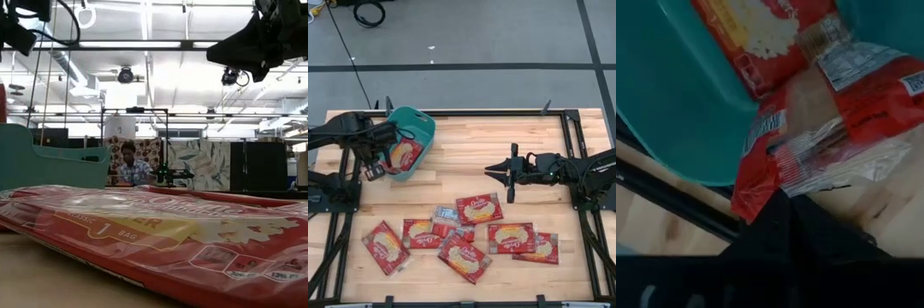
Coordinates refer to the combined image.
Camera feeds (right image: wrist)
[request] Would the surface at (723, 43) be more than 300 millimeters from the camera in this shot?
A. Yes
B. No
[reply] B
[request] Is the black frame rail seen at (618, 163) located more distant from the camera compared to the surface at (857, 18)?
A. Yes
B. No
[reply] A
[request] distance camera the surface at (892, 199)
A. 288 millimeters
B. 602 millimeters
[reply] A
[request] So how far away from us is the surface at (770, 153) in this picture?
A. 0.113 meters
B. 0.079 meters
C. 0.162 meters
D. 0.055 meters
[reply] A
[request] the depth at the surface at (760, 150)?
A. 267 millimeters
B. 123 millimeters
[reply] B
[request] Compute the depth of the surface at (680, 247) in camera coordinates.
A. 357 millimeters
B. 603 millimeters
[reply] A
